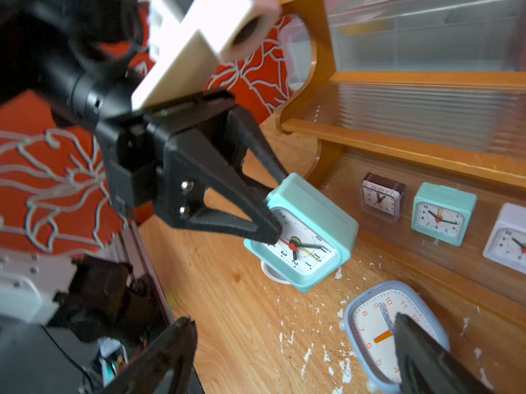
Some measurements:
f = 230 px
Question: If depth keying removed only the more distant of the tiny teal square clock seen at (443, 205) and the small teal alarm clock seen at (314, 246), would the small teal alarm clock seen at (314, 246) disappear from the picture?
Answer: no

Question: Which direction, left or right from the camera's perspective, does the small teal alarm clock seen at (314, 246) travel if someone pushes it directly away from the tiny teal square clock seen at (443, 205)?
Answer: left

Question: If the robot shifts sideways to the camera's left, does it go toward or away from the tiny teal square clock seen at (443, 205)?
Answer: away from

